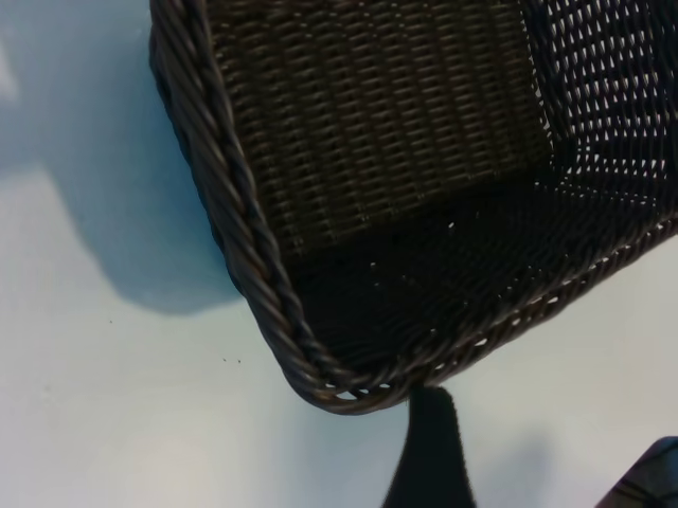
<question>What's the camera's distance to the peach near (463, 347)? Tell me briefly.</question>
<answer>I can't answer that: there isn't a peach in the photo.</answer>
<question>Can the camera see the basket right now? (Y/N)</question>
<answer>Y</answer>
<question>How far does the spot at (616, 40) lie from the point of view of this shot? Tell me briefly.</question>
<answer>About 24.3 cm.</answer>
